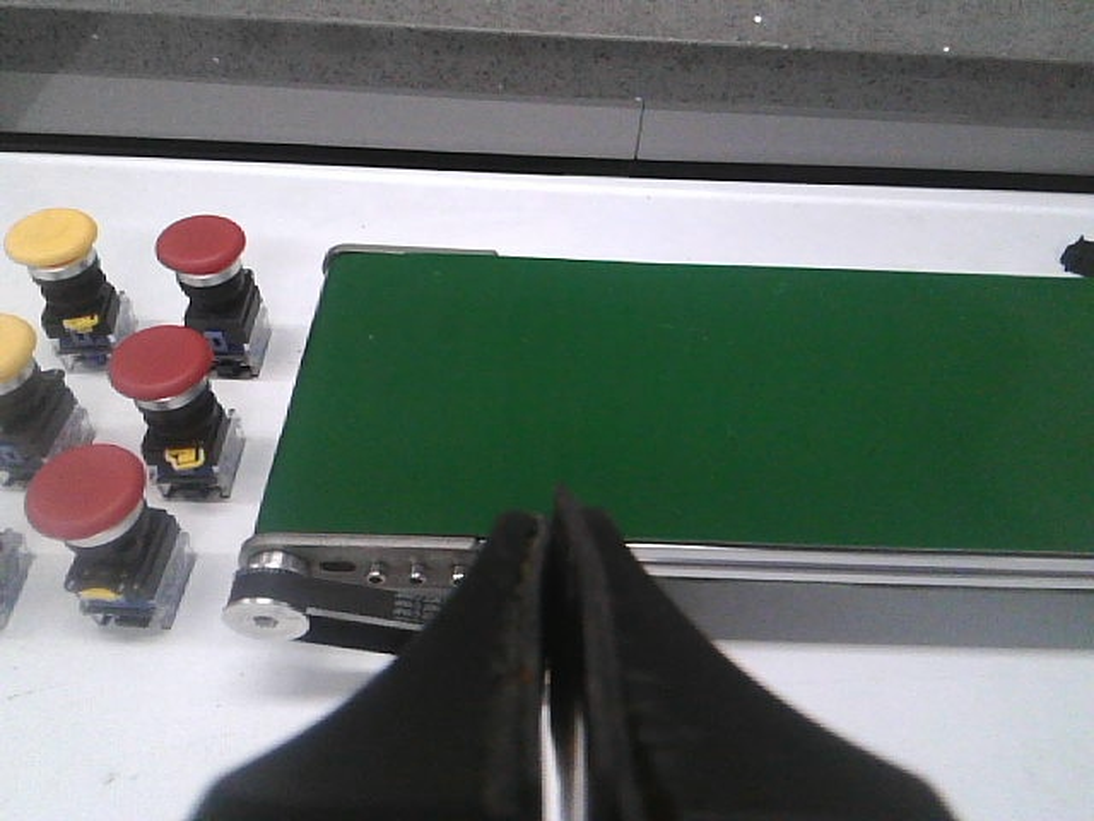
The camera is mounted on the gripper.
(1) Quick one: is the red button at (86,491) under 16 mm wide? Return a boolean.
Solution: false
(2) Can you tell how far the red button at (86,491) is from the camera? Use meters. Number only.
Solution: 0.289
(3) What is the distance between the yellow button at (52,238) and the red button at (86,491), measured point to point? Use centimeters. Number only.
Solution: 14.5
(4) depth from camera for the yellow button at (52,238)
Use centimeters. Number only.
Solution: 37.4
